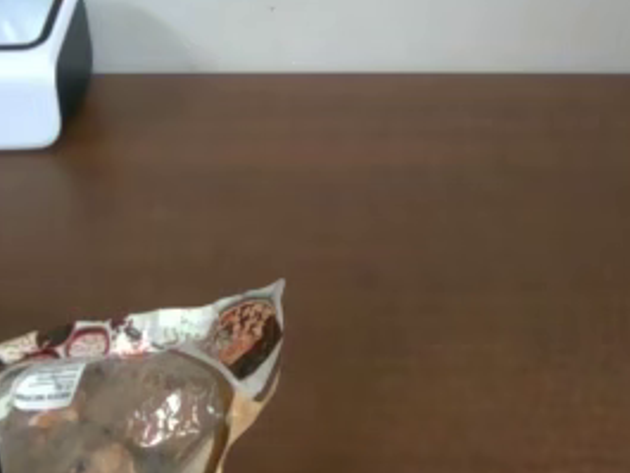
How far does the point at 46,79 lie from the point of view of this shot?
50.3 cm.
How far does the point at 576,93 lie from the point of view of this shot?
57.8 cm.
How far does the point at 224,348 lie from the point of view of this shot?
31.8 cm.
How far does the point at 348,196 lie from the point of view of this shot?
47.0 cm.
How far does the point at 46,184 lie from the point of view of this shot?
49.6 cm.
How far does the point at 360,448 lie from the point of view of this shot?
31.4 cm.
